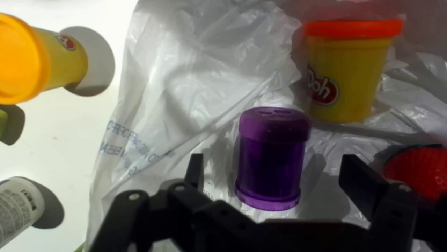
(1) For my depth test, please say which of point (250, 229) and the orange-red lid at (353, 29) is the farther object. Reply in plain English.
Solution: Looks like the orange-red lid at (353, 29).
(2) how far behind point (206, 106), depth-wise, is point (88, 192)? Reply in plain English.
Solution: Approximately 5.7 centimeters.
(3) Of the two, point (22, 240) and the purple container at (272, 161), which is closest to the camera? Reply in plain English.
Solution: The purple container at (272, 161).
